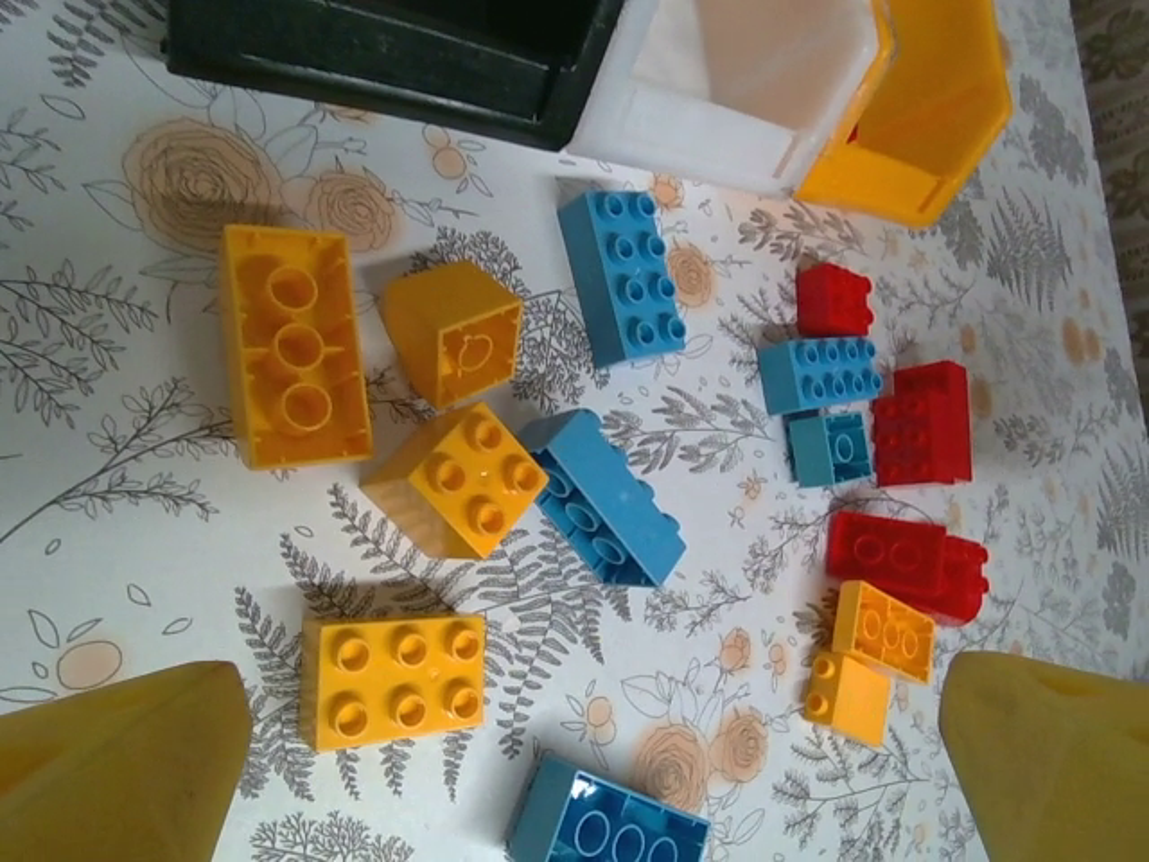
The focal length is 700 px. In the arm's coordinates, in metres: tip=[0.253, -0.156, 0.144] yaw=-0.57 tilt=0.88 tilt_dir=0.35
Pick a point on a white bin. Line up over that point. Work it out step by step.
White bin: at (747, 85)
Spot straight below the gripper: (340, 637)
Error right in the image ≈ 0.162 m
Error up in the image ≈ 0.229 m
Image right, in the arm's axes = (cos(yaw), sin(yaw)) = (cos(-0.57), sin(-0.57)) = (0.842, -0.540)
Image up, in the arm's axes = (-sin(yaw), cos(yaw)) = (0.540, 0.842)
Move = error right · image right + error up · image up = 0.162 · (0.842, -0.540) + 0.229 · (0.540, 0.842) = (0.260, 0.105) m
Goal = tip + move = (0.253, -0.156) + (0.260, 0.105) = (0.513, -0.051) m
Distance to move = √(0.260² + 0.105²) = 0.280 m
Lined up already (within 0.02 m)? 0.280 ≥ 0.02, so no
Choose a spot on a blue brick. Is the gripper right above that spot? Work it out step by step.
Blue brick: at (616, 250)
Spot straight below the gripper: (340, 637)
Error right in the image ≈ 0.089 m
Error up in the image ≈ 0.130 m
Image right, in the arm's axes = (cos(yaw), sin(yaw)) = (cos(-0.57), sin(-0.57)) = (0.842, -0.540)
Image up, in the arm's axes = (-sin(yaw), cos(yaw)) = (0.540, 0.842)
Move = error right · image right + error up · image up = 0.089 · (0.842, -0.540) + 0.130 · (0.540, 0.842) = (0.145, 0.061) m
Goal = tip + move = (0.253, -0.156) + (0.145, 0.061) = (0.398, -0.095) m
Distance to move = √(0.145² + 0.061²) = 0.157 m
Lined up (within 0.02 m)? 0.157 ≥ 0.02, so no
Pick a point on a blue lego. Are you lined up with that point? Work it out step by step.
Blue lego: at (600, 507)
Spot straight below the gripper: (340, 637)
Error right in the image ≈ 0.076 m
Error up in the image ≈ 0.037 m
Image right, in the arm's axes = (cos(yaw), sin(yaw)) = (cos(-0.57), sin(-0.57)) = (0.842, -0.540)
Image up, in the arm's axes = (-sin(yaw), cos(yaw)) = (0.540, 0.842)
Move = error right · image right + error up · image up = 0.076 · (0.842, -0.540) + 0.037 · (0.540, 0.842) = (0.084, -0.010) m
Goal = tip + move = (0.253, -0.156) + (0.084, -0.010) = (0.337, -0.166) m
Distance to move = √(0.084² + (-0.010)²) = 0.085 m
Lined up (within 0.02 m)? 0.085 ≥ 0.02, so no
